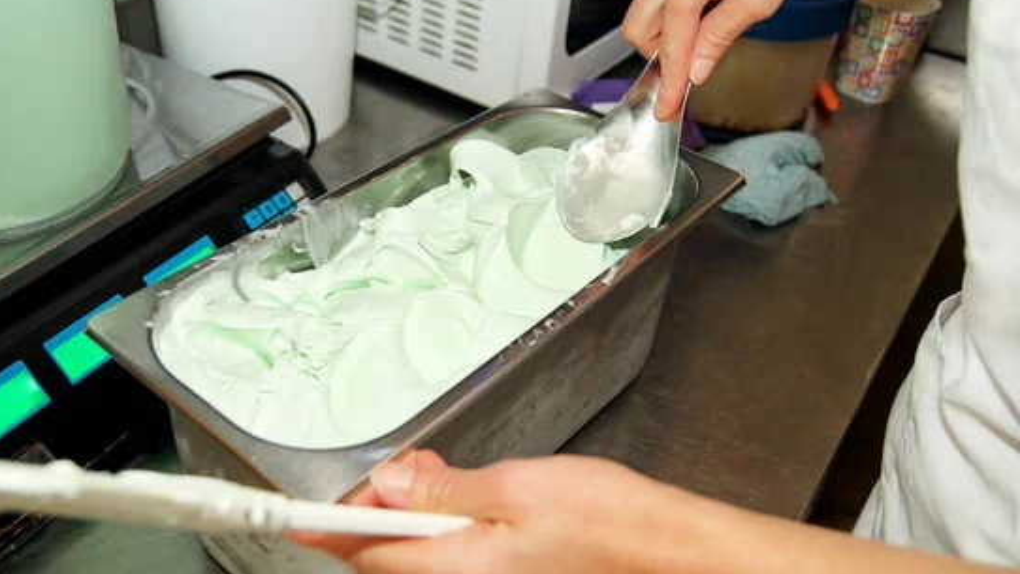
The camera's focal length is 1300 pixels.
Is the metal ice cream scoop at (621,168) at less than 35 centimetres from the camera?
No

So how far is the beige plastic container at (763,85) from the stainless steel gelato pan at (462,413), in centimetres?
The distance is about 47.9 centimetres.

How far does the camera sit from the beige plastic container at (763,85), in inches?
The beige plastic container at (763,85) sits about 39.2 inches away.

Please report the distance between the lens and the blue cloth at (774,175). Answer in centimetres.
97.1 centimetres.

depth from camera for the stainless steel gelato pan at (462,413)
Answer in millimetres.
Its depth is about 635 millimetres.

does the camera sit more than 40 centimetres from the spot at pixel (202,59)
Yes

